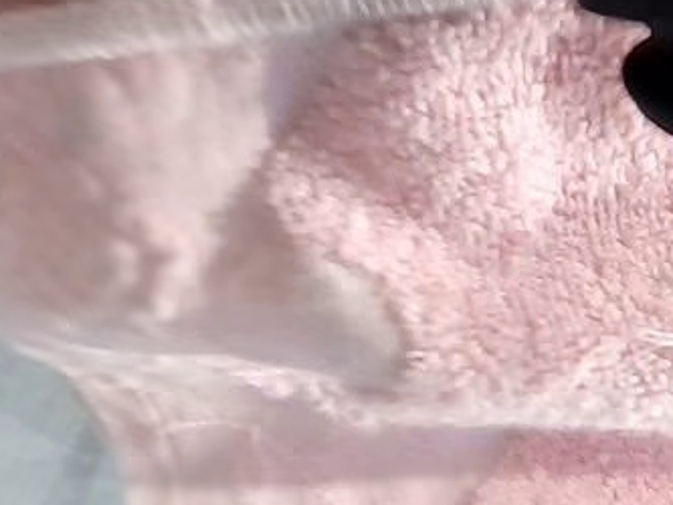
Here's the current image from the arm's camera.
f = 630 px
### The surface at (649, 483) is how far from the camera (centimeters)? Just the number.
17.1

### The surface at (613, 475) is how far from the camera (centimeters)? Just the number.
17.5

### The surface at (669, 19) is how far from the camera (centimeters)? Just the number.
5.5

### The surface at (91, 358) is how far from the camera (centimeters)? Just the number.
20.9

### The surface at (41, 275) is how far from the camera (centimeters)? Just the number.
17.3

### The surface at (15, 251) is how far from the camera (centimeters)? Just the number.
17.3

